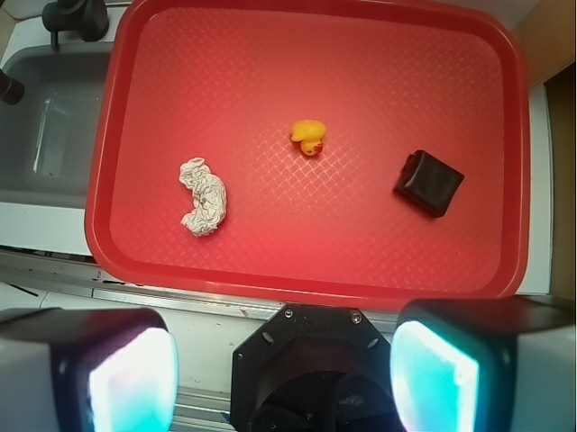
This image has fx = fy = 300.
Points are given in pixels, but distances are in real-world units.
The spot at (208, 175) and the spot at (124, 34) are 7.1 in apart.
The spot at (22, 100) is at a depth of 11.9 in.
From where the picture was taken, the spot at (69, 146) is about 11.7 in away.
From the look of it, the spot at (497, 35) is 11.0 in from the camera.
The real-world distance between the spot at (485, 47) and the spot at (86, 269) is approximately 18.6 in.
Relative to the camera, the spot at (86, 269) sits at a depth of 11.3 in.
